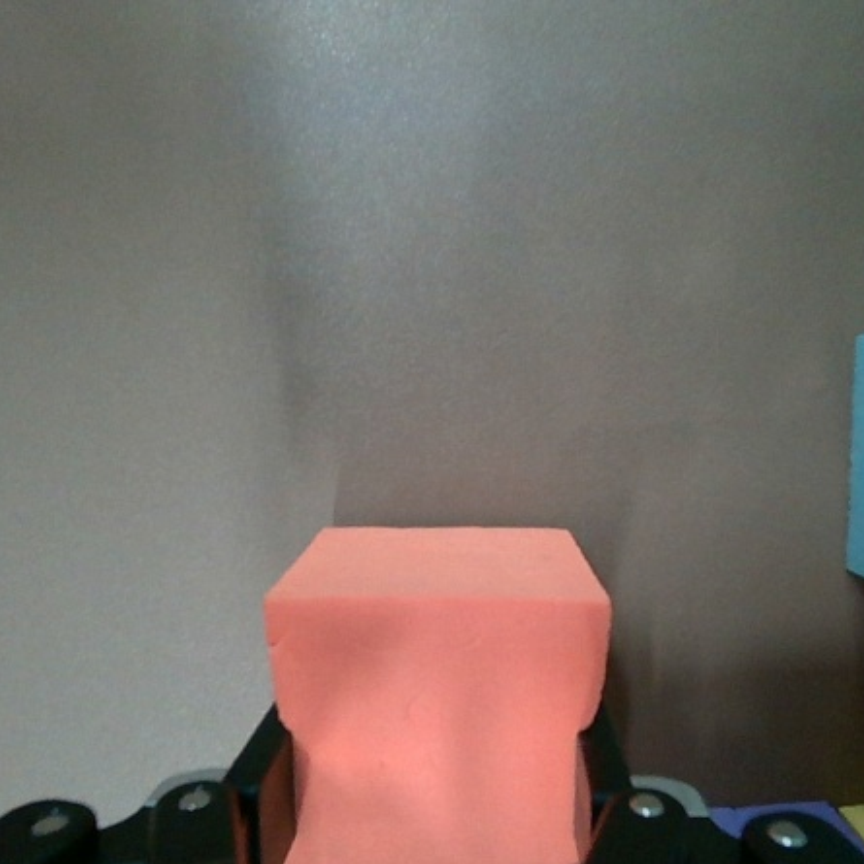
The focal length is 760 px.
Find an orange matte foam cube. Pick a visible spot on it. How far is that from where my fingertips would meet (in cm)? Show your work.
Where the fingertips would meet: pixel (440, 759), depth: about 16.4 cm
Orange matte foam cube: pixel (439, 651), depth: about 13.2 cm
Ahead = object depth - fingertip depth = 13.2 - 16.4 = -3.2 cm
Right of the fingertips: about 0.2 cm
Down from the fingertips: about -3.1 cm
Distance = sqrt(ahead^2 + right^2 + down^2) = sqrt((-3.2)^2 + 0.2^2 + (-3.1)^2) = 4.5 cm
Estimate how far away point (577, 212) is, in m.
0.19
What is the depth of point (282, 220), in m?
0.19
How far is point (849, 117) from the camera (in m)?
0.18
